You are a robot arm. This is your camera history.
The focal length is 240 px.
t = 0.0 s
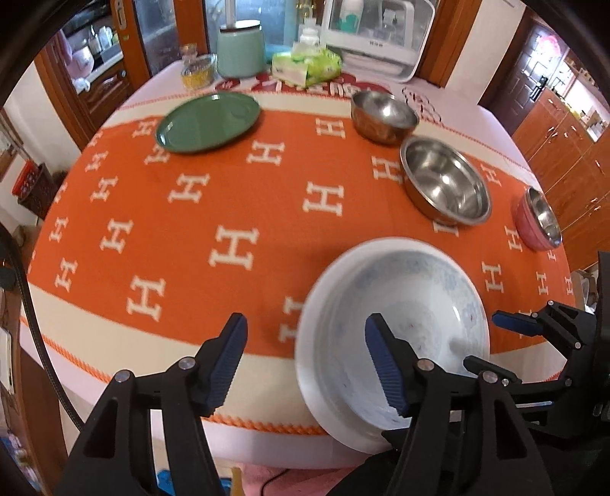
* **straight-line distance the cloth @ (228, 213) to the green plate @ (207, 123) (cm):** 19.0
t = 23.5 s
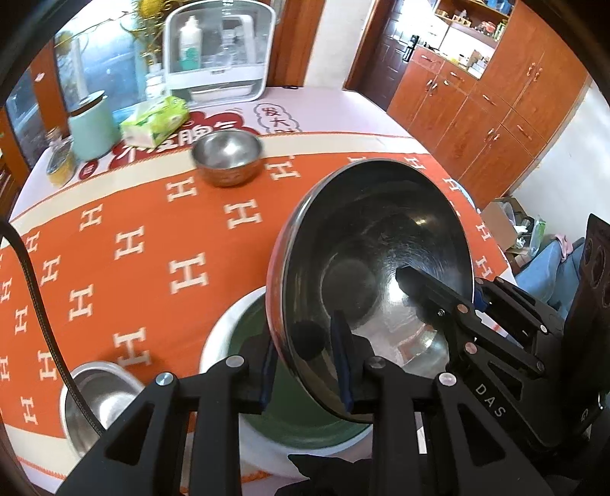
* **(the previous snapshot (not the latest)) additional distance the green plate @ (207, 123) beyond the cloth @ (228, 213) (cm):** 5.8
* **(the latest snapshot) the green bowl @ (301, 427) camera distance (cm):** 17.9
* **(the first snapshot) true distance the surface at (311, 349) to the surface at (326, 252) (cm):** 10.0
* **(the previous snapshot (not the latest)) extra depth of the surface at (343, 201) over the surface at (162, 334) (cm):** 7.6
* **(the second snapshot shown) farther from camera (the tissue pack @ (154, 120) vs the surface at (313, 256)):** tissue pack @ (154, 120)
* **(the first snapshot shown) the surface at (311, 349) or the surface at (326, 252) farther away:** surface at (326, 252)
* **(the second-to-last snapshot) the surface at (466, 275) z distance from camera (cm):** 22.8
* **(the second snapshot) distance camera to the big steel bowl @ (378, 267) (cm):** 14.8
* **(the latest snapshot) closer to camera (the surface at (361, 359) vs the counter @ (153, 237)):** surface at (361, 359)
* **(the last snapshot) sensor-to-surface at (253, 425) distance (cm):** 17.0
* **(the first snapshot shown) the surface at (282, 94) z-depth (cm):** 36.4
